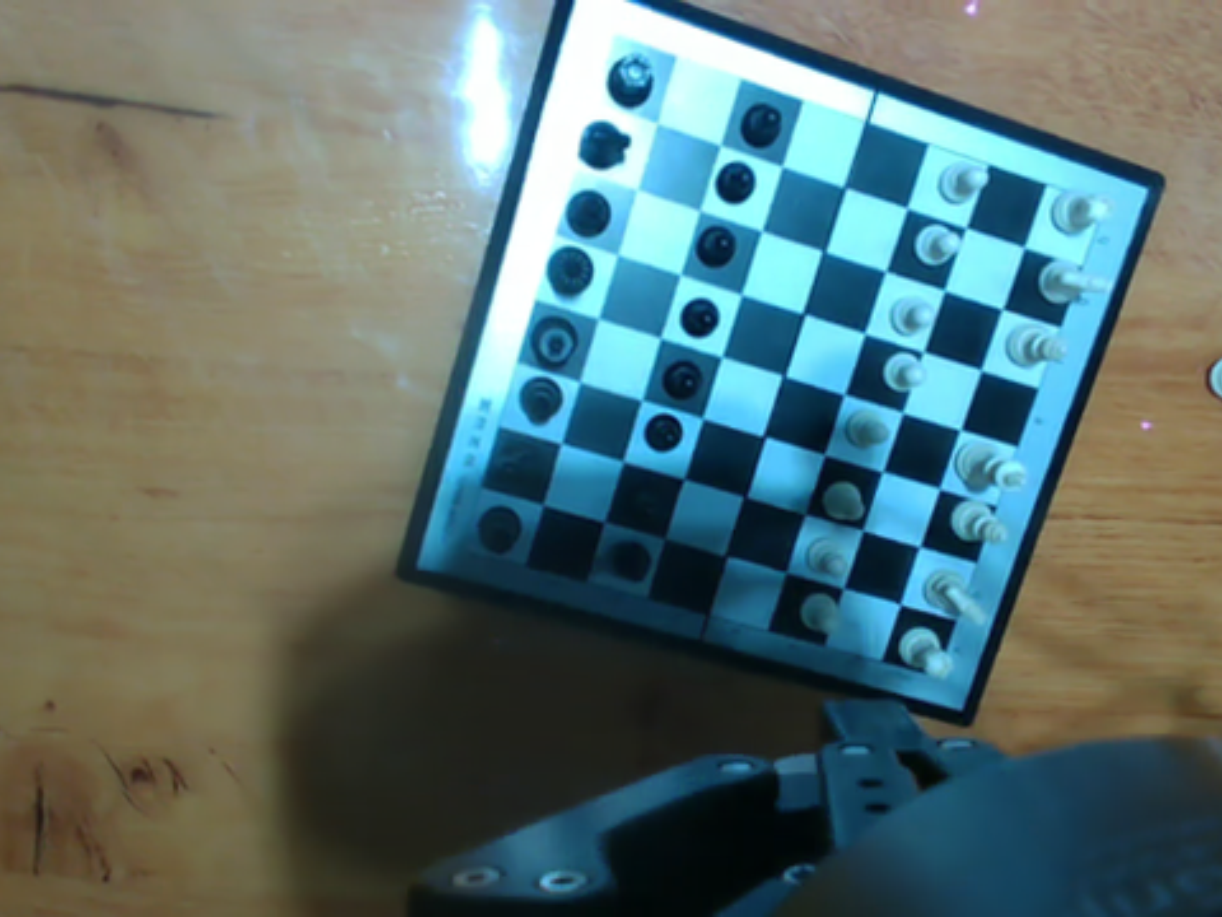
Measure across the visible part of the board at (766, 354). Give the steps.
Physical span ≈ 21.9 cm
Opposite edges: (483, 274), (1071, 441)
Span in the image = √((1071 − 483)² + (441 − 274)²) = 611 px
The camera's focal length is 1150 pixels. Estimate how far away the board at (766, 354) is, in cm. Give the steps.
Depth = focal length × physical span / span in the image = 1150 × 21.9 / 611 = 41.2 cm
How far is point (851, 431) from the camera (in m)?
0.408
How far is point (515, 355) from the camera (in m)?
0.390
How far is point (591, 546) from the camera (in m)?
0.404
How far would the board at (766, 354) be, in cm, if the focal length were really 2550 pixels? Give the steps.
Depth = focal length × physical span / span in the image = 2550 × 21.9 / 611 = 91.4 cm
